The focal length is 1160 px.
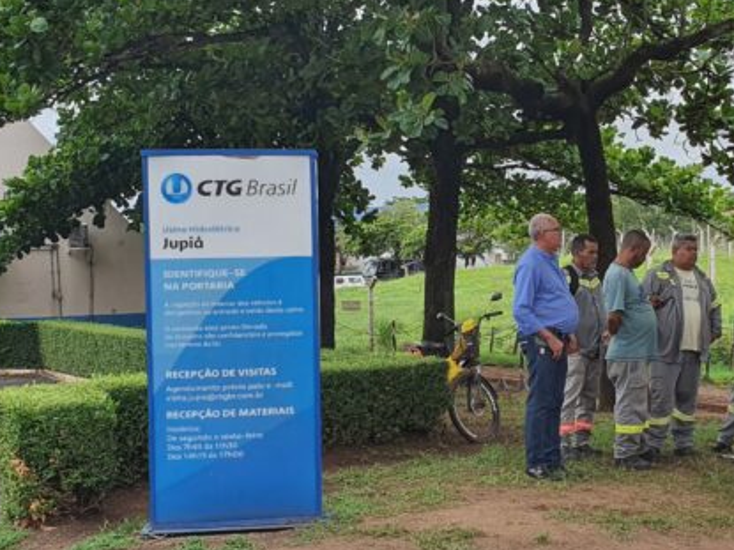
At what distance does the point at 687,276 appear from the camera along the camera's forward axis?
351 inches

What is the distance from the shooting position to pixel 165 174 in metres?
6.93

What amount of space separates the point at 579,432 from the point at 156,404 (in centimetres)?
357

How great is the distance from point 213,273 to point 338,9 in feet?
15.1

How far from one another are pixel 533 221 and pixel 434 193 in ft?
19.0

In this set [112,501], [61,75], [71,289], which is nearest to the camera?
[112,501]

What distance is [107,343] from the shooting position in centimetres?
1663

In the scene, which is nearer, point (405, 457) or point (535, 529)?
point (535, 529)

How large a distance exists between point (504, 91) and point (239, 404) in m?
5.22

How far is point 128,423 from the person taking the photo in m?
8.42

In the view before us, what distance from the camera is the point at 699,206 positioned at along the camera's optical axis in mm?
15235

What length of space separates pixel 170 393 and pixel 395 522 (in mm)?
1508

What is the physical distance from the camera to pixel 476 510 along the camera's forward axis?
7226mm

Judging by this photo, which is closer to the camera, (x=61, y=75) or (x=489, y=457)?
(x=489, y=457)

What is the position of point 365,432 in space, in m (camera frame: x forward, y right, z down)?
(9.68, 0.00, 1.28)

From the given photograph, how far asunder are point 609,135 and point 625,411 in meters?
7.36

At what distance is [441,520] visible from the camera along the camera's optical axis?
22.9 ft

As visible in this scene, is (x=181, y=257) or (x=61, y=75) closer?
(x=181, y=257)

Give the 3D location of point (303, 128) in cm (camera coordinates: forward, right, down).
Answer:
(1246, -64, -154)

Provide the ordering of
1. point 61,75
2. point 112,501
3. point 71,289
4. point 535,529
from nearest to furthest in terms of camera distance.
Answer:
point 535,529 → point 112,501 → point 61,75 → point 71,289

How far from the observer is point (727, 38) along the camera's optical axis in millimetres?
11604

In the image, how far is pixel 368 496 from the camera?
25.7ft

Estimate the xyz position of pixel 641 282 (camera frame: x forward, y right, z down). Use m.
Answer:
(8.74, 2.10, 0.06)
